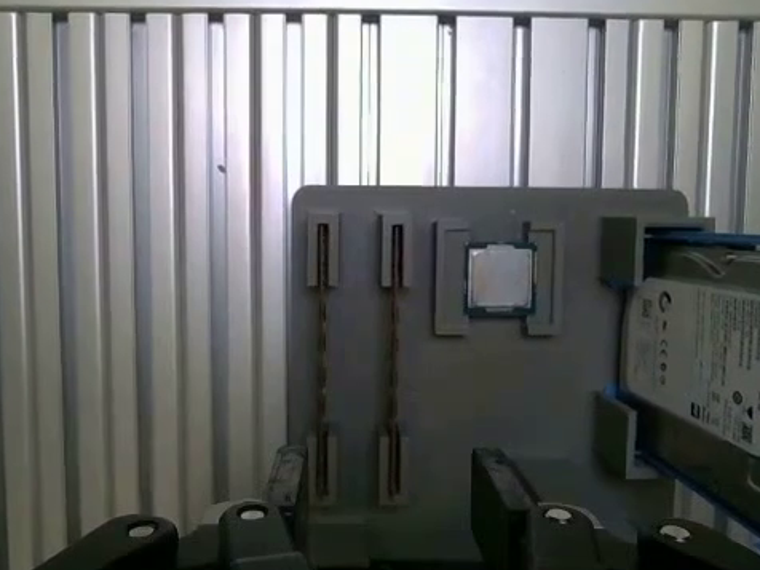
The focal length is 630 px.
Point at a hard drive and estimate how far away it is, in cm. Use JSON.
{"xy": [736, 337], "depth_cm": 23.8}
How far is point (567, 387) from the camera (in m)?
0.332
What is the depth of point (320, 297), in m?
0.325
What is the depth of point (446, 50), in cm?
32.8
